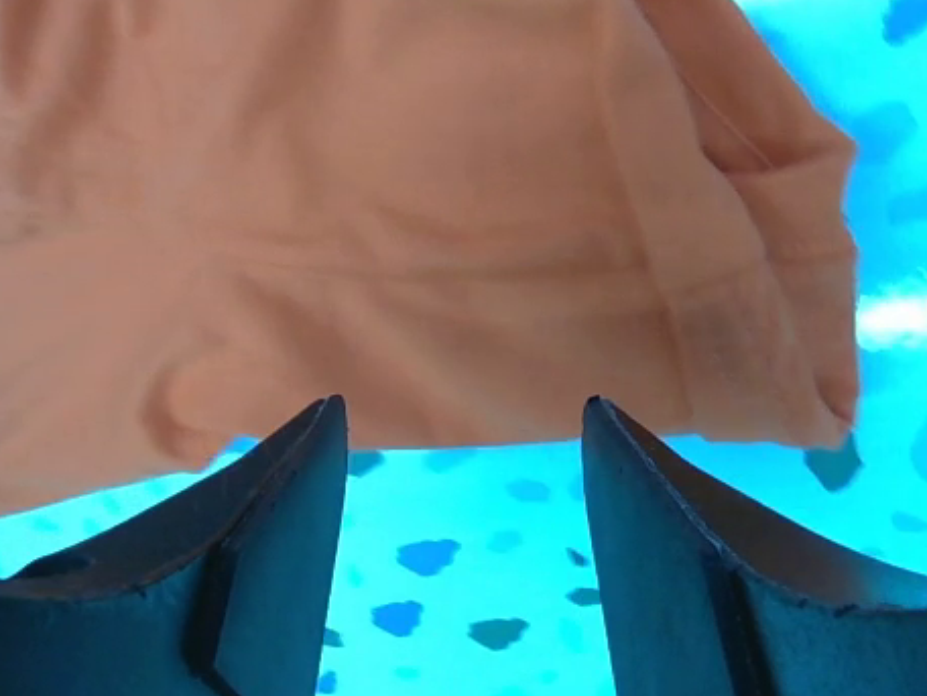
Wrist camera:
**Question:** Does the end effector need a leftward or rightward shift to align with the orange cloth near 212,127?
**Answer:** Left.

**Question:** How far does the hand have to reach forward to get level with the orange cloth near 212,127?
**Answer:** 8.5 centimetres.

